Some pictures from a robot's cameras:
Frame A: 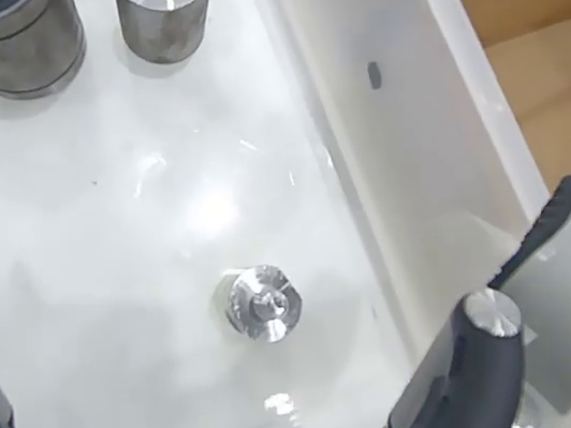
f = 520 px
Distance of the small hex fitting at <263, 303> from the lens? 0.203 metres
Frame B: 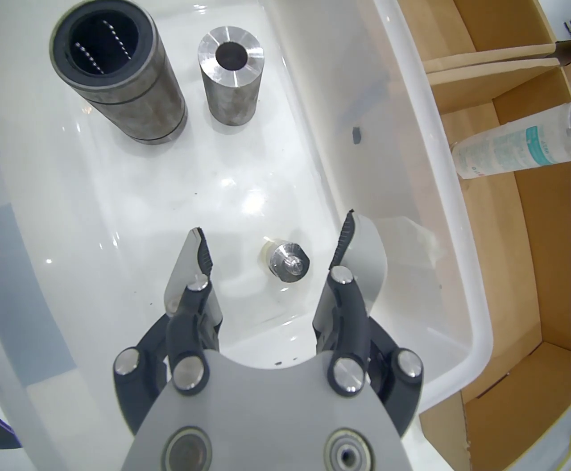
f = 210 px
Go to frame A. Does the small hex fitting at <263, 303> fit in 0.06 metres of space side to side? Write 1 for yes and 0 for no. 1
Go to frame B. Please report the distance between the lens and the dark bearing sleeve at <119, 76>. 0.093 metres
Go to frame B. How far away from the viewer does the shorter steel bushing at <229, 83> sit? 0.121 metres
